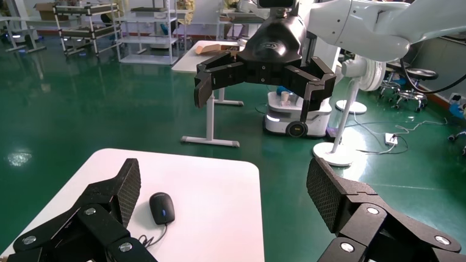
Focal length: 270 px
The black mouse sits 66.2 centimeters from the camera.
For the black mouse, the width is 5.5 centimeters.
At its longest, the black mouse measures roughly 8.1 centimeters.
